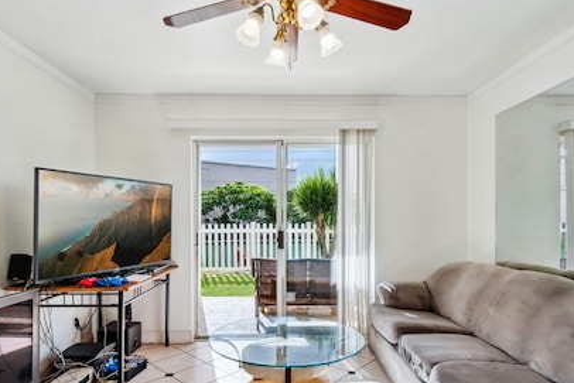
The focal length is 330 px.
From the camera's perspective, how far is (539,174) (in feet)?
8.13

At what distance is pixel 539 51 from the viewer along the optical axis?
94.0 inches

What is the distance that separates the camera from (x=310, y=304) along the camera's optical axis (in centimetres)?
334

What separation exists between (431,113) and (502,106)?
0.63 metres

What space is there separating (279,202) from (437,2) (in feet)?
6.86

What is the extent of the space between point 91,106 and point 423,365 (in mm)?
3423

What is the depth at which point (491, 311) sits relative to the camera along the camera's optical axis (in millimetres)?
2121

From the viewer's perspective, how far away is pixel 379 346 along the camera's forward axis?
2605 millimetres

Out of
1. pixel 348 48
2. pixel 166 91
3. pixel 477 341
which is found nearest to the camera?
pixel 477 341

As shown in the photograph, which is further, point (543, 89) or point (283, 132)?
point (283, 132)

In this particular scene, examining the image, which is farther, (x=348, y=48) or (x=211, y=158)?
(x=211, y=158)

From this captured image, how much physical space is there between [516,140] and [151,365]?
11.3 feet

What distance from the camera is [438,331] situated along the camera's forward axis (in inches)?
87.2

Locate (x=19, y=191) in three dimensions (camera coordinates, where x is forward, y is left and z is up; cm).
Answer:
(227, 183, -1)

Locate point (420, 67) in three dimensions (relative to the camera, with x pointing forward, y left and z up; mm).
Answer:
(2699, -1030, 941)

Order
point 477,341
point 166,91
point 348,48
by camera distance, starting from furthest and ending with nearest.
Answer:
point 166,91
point 348,48
point 477,341

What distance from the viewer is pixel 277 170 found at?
343 centimetres

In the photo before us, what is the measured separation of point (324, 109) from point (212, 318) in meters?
2.36

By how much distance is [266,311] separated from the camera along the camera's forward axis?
3326 millimetres

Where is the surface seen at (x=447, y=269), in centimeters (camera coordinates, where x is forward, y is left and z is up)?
(281, -136, -68)

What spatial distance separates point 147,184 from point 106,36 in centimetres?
113

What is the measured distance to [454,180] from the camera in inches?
130

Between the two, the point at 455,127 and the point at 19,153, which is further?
the point at 455,127
